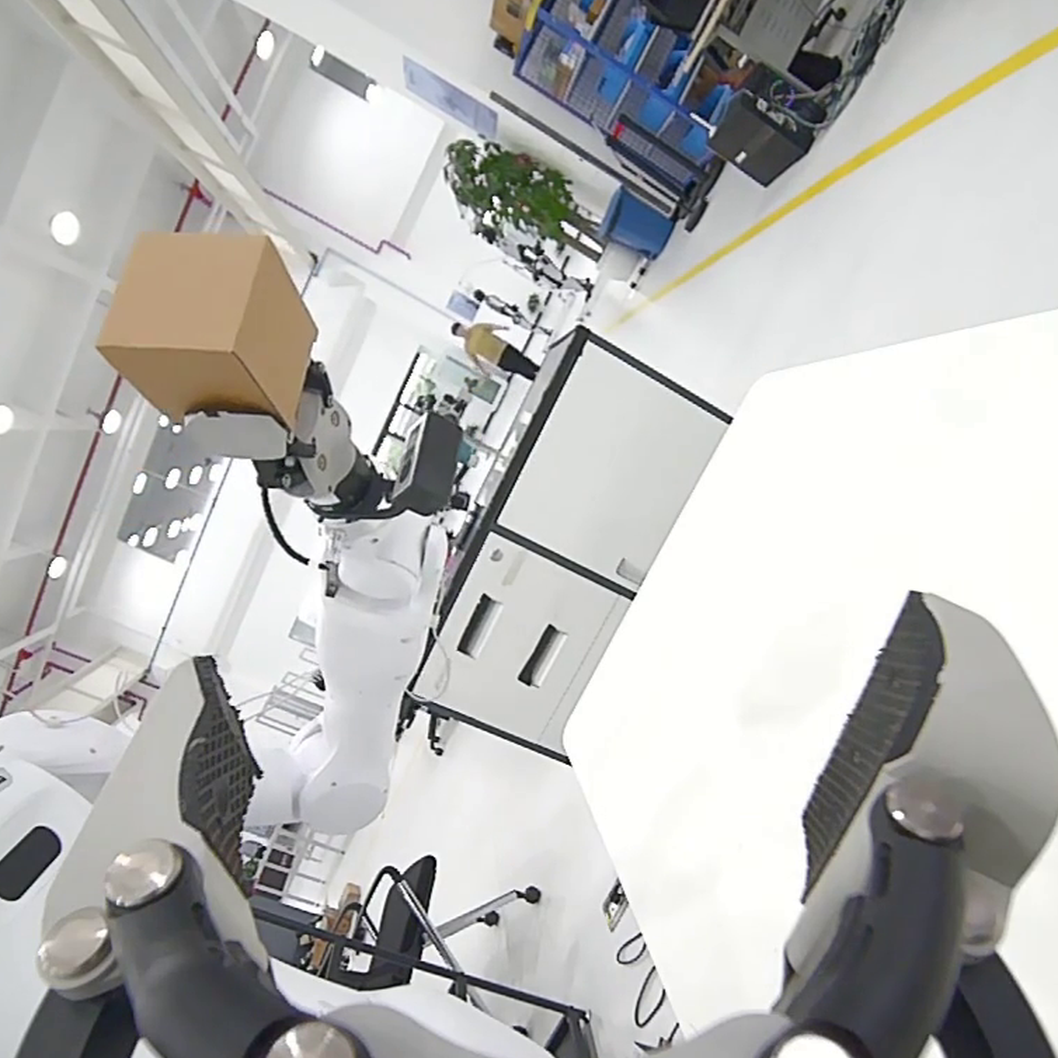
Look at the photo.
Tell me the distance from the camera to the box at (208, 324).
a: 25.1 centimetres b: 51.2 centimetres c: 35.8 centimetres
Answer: c
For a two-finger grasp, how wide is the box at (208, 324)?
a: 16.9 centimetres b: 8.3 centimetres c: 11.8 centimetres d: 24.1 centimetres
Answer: c
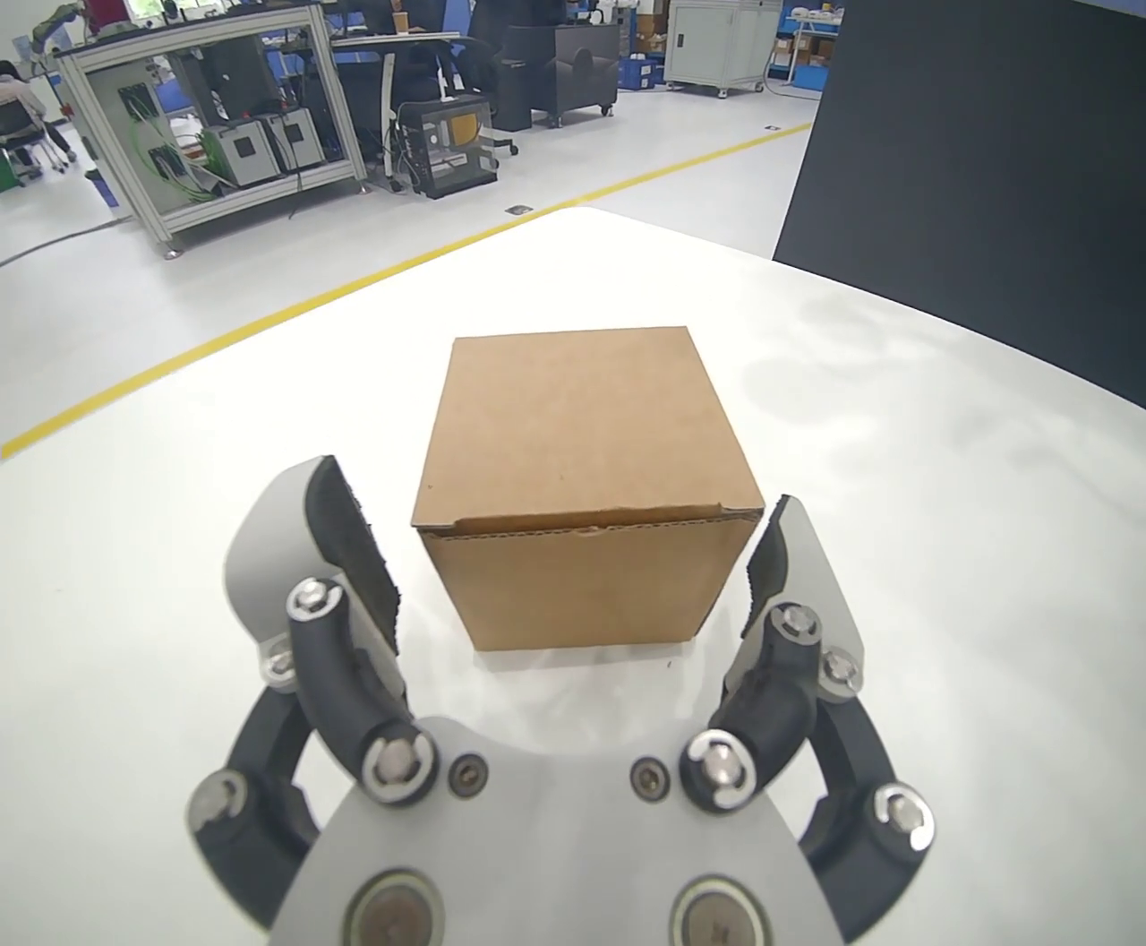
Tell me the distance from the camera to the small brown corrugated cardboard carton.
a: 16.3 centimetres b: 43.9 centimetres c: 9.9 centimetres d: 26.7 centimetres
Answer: c
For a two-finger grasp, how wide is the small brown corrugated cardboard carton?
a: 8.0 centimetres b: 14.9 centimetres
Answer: a
